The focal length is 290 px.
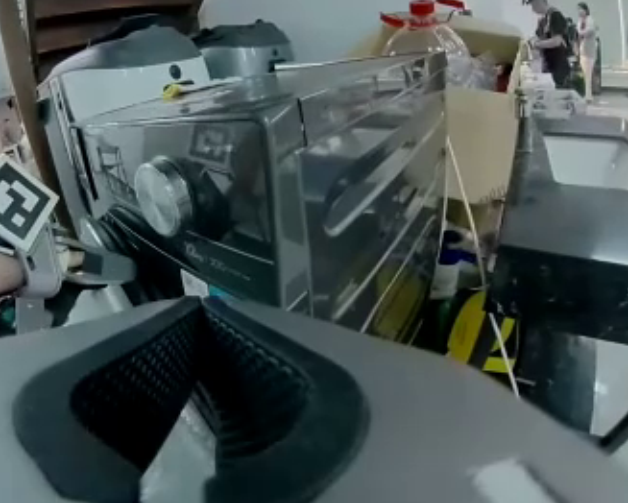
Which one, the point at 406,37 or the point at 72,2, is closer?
the point at 406,37

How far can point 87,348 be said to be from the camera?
0.066 m

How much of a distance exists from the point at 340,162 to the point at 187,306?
5.93 inches

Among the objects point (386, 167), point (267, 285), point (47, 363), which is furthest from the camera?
point (386, 167)

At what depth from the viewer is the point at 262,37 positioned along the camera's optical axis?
1.082 m

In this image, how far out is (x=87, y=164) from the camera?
0.340 meters

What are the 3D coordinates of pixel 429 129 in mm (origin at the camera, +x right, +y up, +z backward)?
(176, 164, -413)

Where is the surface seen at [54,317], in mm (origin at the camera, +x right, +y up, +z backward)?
(-209, -74, -191)

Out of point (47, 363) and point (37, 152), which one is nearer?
point (47, 363)

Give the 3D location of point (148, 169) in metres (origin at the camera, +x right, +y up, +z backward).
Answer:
(-0.119, 0.056, -0.184)

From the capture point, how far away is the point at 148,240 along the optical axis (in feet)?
0.913

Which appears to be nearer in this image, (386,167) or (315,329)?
(315,329)

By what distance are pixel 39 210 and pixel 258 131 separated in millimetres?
189

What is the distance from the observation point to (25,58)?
815 millimetres

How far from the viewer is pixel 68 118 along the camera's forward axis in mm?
620

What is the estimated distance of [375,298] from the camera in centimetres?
36.6

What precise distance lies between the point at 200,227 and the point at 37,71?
6.246ft

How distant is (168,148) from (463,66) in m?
0.752

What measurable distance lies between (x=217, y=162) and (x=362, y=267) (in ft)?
0.602

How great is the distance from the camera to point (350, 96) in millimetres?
198

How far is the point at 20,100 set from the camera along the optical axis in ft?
2.954

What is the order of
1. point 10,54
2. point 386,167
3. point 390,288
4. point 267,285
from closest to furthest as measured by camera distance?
1. point 267,285
2. point 386,167
3. point 390,288
4. point 10,54

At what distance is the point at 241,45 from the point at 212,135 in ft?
3.949
